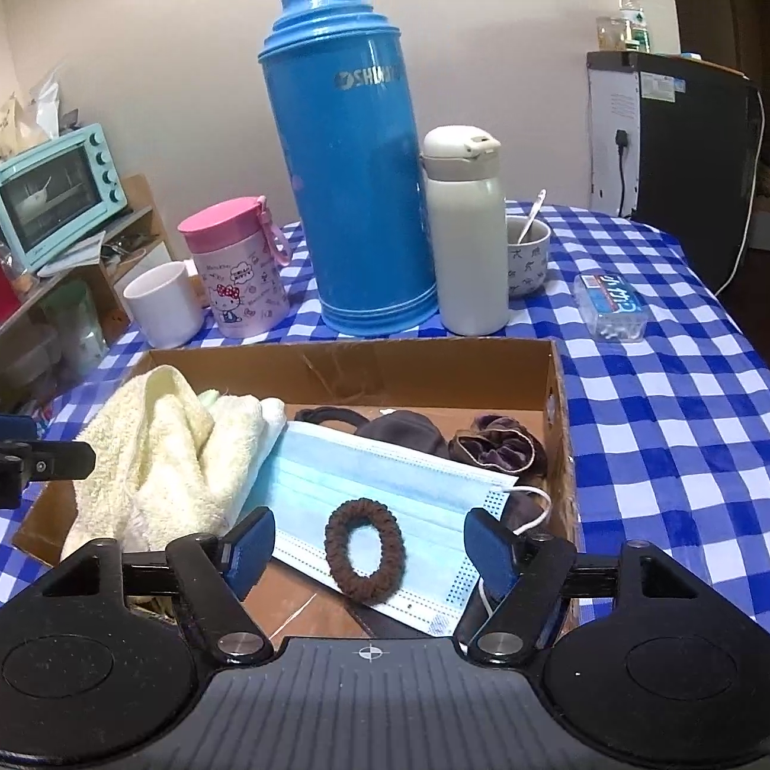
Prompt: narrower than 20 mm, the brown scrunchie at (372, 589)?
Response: no

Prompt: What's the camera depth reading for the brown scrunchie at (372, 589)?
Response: approximately 205 mm

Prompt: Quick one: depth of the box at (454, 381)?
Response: approximately 310 mm

